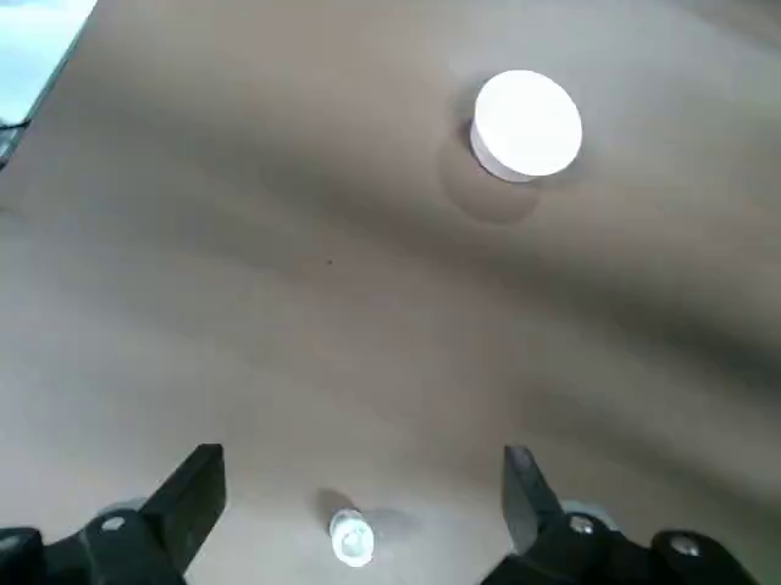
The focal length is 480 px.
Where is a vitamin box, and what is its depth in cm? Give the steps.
Position in the image: (352, 536)
Endpoints: (331, 538), (374, 538)
Span in pixels = 374 - 331 = 43 px
True span ≈ 3.6 cm
Depth = focal length · true span / span in pixels = 480 · 3.6 / 43 = 40.2 cm
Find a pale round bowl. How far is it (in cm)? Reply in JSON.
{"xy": [525, 126], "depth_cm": 48.9}
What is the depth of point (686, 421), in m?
0.52
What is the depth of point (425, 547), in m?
0.43
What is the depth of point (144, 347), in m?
0.41
